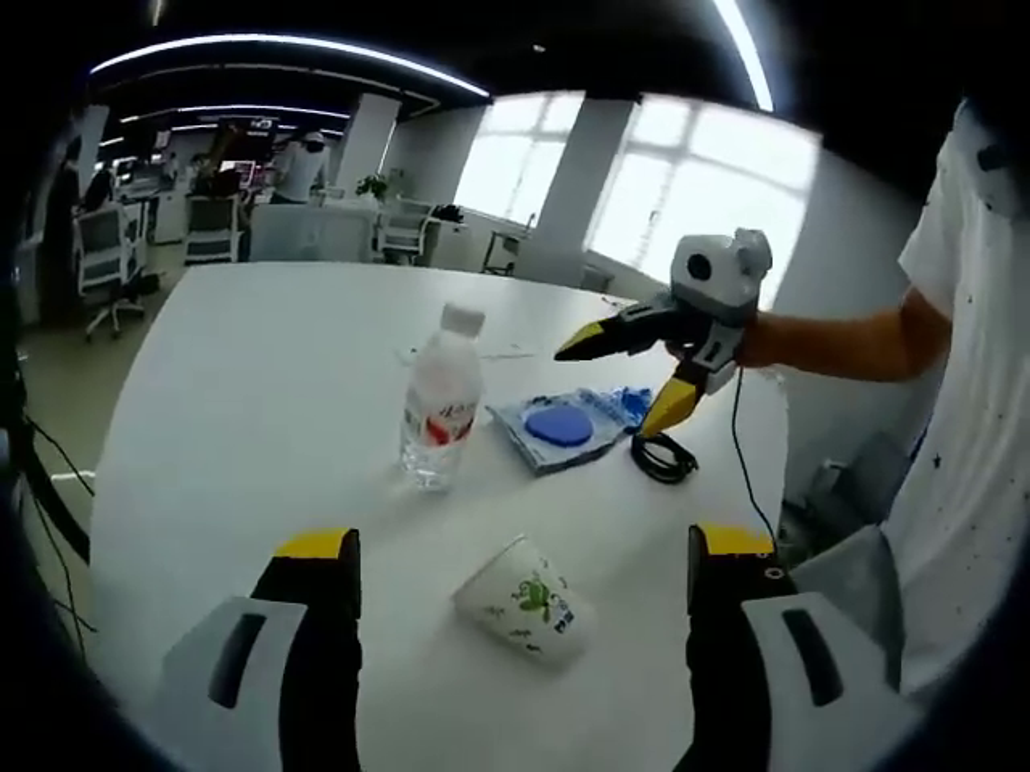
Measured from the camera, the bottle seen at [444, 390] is 10 in away.
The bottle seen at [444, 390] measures 2 in across.
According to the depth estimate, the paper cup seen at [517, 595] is 7 in from the camera.
